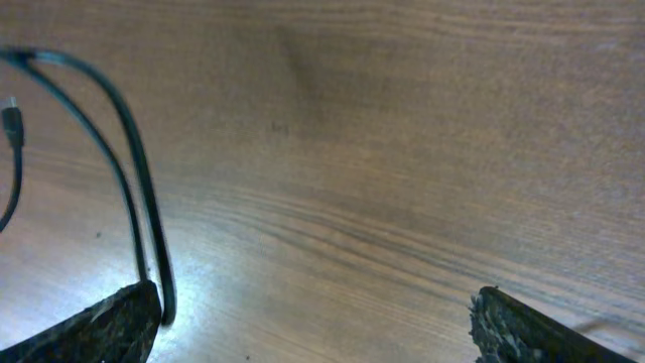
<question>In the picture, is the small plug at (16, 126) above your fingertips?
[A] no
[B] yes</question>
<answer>[B]</answer>
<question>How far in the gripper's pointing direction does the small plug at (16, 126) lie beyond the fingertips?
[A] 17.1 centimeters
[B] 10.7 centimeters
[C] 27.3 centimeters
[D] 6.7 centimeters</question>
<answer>[C]</answer>
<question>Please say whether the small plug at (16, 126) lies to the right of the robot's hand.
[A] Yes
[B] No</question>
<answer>[B]</answer>
